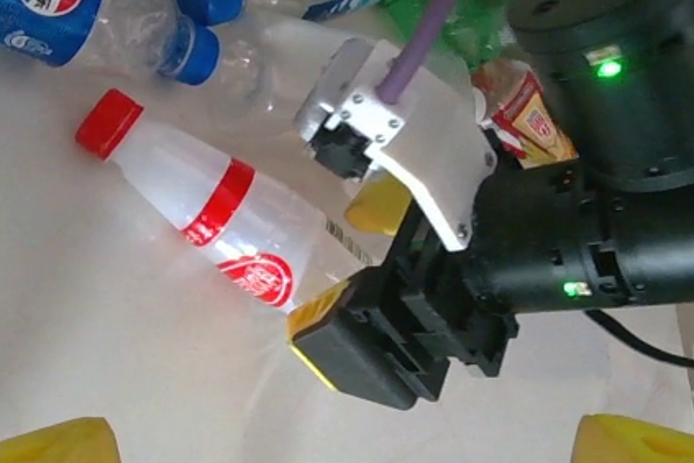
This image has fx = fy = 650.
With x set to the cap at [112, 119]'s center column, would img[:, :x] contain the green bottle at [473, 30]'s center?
no

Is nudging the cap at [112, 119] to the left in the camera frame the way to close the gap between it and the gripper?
no

